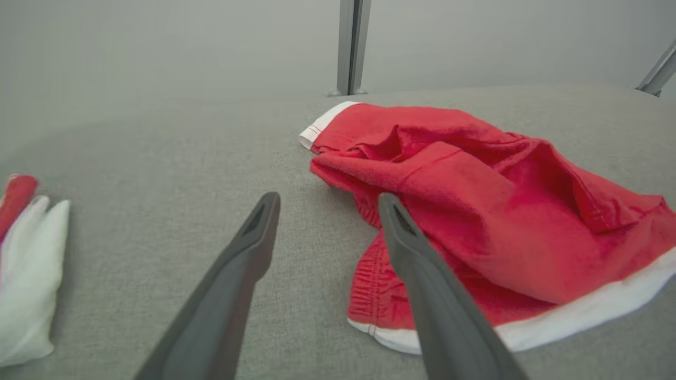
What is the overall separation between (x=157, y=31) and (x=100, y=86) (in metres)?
0.184

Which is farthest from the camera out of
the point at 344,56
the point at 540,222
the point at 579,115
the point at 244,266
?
the point at 344,56

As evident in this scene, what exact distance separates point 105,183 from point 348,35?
1.715ft

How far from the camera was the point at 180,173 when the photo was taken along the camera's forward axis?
0.236 meters

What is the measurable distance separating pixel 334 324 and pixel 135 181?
21.4 centimetres

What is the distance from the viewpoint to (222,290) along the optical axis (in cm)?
6.4

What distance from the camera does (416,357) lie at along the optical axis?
139mm

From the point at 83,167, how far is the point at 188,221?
15.7 cm

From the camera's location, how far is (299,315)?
0.497 ft

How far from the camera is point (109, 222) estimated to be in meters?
0.196

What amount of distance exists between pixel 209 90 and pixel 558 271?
0.660m

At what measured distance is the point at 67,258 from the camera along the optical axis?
0.570ft

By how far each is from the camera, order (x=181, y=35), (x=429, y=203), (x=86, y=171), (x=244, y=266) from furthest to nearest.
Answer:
(x=181, y=35) > (x=86, y=171) > (x=429, y=203) > (x=244, y=266)

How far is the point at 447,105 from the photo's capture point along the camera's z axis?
0.339 m

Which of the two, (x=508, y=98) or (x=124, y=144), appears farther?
(x=508, y=98)

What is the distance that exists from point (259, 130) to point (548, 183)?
0.891 ft

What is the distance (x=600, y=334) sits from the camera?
0.147 m

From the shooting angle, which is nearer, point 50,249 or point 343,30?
point 50,249

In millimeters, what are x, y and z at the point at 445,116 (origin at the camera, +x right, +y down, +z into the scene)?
(79, -50, 192)

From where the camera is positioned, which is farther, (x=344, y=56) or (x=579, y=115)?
(x=344, y=56)

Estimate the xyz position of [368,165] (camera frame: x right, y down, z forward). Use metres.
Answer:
(0.019, -0.011, 0.162)

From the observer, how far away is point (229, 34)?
51.2 centimetres

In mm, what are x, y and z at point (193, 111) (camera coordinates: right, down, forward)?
(-192, -96, 337)
